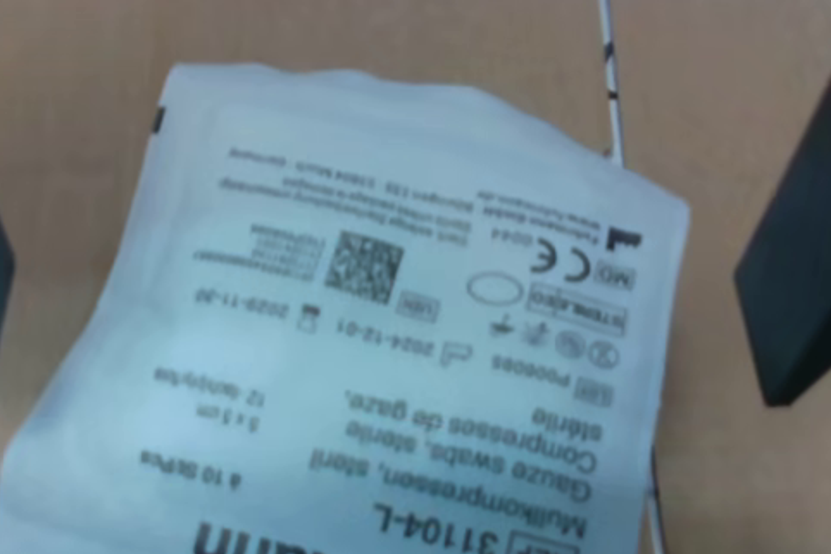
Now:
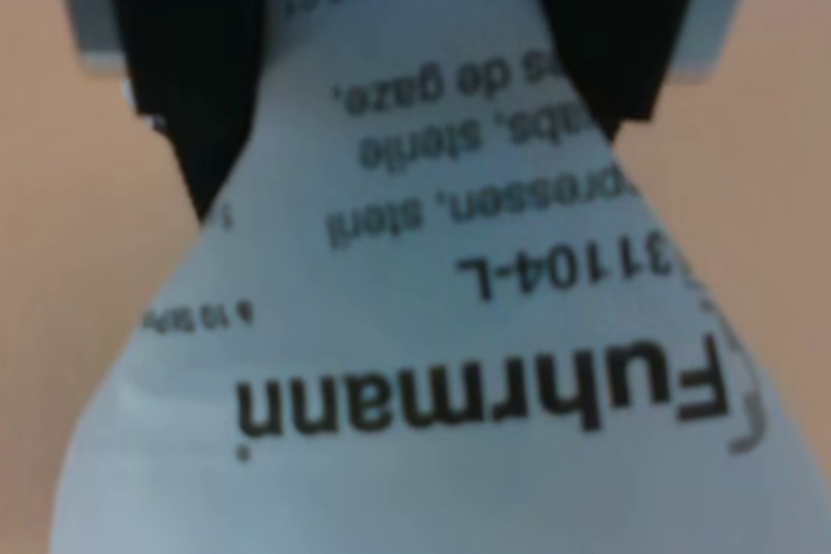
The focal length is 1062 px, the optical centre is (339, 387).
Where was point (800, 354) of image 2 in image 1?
out of view
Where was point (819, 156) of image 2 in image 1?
out of view
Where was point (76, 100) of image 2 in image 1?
out of view
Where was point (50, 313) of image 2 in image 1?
out of view
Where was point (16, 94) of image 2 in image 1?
out of view
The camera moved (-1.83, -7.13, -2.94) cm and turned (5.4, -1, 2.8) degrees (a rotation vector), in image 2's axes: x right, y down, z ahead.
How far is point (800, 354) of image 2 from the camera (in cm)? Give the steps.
In image 1: out of view, so can't triangulate
Estimated depth ~ 22.7 cm
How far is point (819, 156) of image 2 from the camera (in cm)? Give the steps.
In image 1: out of view, so can't triangulate
Estimated depth ~ 24.6 cm
